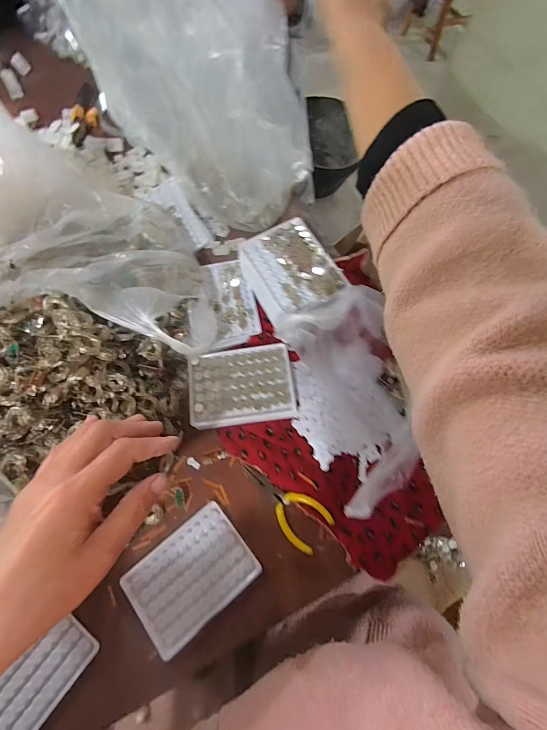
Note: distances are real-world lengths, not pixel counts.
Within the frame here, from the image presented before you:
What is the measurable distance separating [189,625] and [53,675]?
5.75 inches

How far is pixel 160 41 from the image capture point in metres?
0.397

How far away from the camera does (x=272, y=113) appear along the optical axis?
42.3cm

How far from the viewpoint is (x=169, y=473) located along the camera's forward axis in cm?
42.3

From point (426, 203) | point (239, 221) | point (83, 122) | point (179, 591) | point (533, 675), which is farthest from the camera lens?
point (83, 122)

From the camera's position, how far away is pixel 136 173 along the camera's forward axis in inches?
23.16

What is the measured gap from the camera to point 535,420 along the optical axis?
0.163 metres

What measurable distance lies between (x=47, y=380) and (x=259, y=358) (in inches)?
9.49

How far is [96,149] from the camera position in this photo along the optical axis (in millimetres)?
623

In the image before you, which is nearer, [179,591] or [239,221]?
[179,591]

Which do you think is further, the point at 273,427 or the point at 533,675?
the point at 273,427

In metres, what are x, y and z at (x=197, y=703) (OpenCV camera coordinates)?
(-0.089, 0.394, 0.394)

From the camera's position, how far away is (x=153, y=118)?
0.450 meters

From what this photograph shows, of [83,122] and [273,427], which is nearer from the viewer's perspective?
[273,427]

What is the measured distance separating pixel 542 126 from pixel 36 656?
650 mm

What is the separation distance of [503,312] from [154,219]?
0.460 metres

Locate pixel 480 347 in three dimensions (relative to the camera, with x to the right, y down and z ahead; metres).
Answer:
(0.113, -0.010, 0.185)

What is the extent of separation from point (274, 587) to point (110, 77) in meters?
0.653

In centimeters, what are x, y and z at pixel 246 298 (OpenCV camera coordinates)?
(-3.9, -9.6, 49.1)

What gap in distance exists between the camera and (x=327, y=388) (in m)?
0.455

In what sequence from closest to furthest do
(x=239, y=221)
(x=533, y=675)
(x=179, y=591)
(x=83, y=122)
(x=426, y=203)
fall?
(x=533, y=675)
(x=426, y=203)
(x=179, y=591)
(x=239, y=221)
(x=83, y=122)

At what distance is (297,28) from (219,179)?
0.183 meters

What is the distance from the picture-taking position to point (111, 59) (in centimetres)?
41.9
